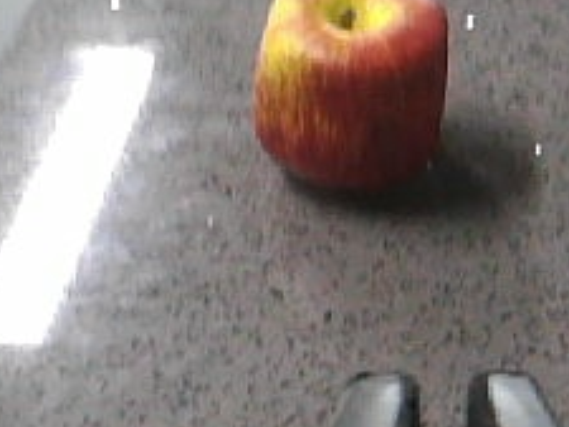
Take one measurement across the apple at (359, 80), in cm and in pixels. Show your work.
Physical size ≈ 6.1 cm
Endpoints: (256, 71), (442, 88)
Apparent size = sqrt((442 - 256)^2 + (88 - 71)^2) = 187 px
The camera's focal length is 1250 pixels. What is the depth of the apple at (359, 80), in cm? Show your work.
Distance from the camera = focal length * physical size / apparent size = 1250 * 6.1 / 187 = 40.8 cm
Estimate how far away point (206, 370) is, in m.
0.373
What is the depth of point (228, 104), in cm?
47.5
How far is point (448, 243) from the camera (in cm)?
42.0
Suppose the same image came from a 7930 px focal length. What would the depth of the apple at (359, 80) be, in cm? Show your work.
Distance from the camera = focal length * physical size / apparent size = 7930 * 6.1 / 187 = 258.7 cm
